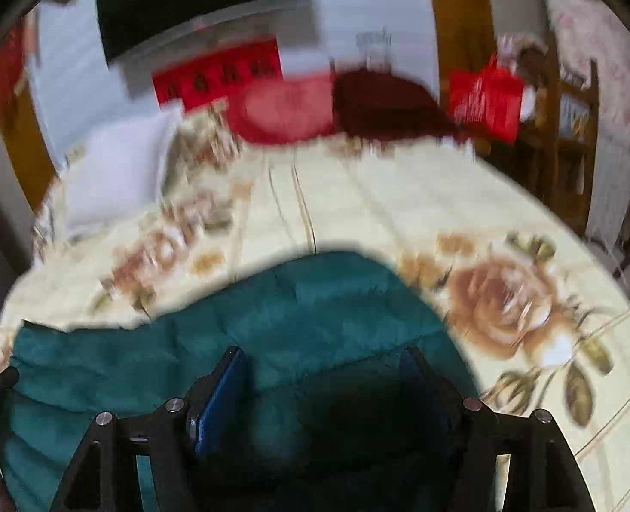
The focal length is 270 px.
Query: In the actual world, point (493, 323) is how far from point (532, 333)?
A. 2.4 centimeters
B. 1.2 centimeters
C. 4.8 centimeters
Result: C. 4.8 centimeters
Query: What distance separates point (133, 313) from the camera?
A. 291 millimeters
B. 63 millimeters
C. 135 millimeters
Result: A. 291 millimeters
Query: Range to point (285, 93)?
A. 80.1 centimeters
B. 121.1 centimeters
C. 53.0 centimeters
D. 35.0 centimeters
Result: A. 80.1 centimeters
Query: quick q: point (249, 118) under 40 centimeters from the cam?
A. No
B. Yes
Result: A. No
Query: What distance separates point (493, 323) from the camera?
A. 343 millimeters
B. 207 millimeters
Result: B. 207 millimeters
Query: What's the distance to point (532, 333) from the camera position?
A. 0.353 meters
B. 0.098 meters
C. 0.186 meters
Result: C. 0.186 meters
